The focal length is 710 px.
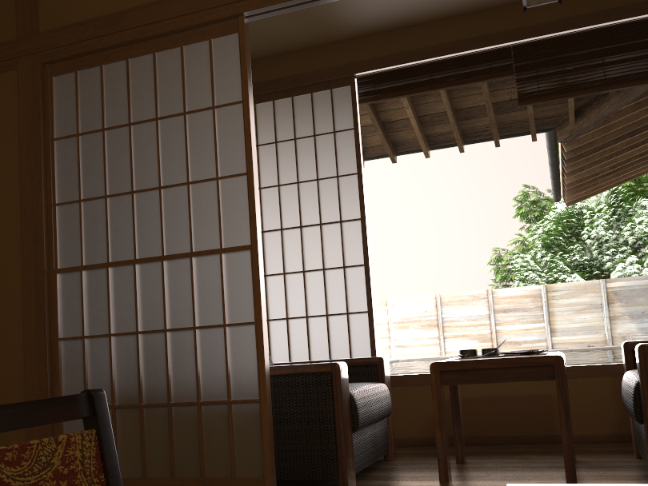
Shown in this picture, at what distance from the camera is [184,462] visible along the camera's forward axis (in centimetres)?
564

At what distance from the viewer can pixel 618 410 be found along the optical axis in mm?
3772

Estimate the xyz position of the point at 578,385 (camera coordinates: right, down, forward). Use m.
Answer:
(1.38, 0.78, 3.85)

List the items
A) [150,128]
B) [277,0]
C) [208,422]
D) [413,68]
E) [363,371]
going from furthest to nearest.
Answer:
1. [150,128]
2. [208,422]
3. [413,68]
4. [363,371]
5. [277,0]

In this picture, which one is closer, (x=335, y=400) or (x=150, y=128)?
(x=335, y=400)

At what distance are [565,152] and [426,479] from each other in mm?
4241

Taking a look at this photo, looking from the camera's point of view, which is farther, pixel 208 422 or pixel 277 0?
pixel 208 422

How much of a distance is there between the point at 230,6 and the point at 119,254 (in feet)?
13.2

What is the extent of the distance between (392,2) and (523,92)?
36.5 inches

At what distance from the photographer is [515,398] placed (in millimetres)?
3947

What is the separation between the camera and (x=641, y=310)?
30.8ft

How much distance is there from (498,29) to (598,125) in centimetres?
203

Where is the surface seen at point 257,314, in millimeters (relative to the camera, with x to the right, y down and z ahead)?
(-256, 275, 2706)

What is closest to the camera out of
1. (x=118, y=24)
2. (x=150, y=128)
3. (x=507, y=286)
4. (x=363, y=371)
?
(x=118, y=24)

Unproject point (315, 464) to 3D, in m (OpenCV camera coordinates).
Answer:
(-0.03, 0.92, 2.90)

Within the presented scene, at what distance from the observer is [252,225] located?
2.76 metres

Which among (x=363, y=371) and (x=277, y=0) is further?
(x=363, y=371)

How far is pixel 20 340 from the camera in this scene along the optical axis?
9.96 ft

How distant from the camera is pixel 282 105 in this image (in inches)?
389

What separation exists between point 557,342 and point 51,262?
8.02 meters

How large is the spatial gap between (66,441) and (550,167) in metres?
6.72

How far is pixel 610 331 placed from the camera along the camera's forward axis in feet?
31.0

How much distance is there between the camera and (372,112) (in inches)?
216
